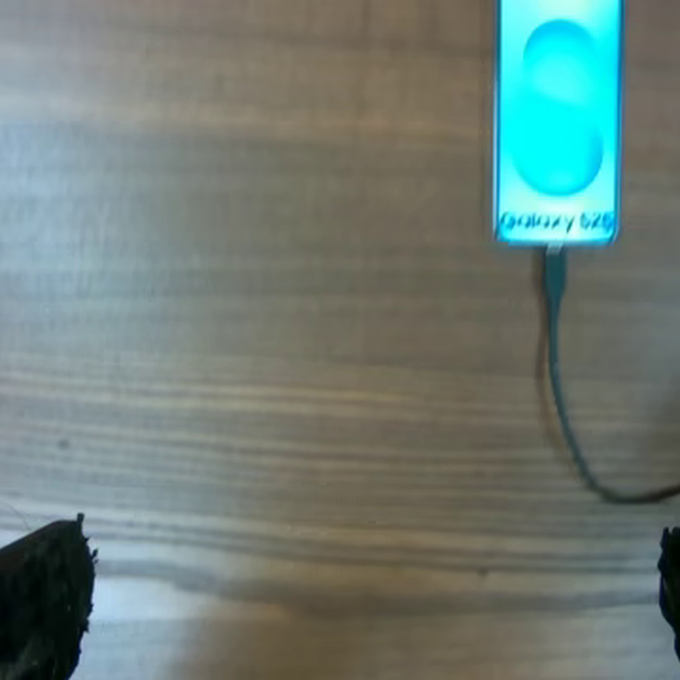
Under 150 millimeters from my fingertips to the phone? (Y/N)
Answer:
N
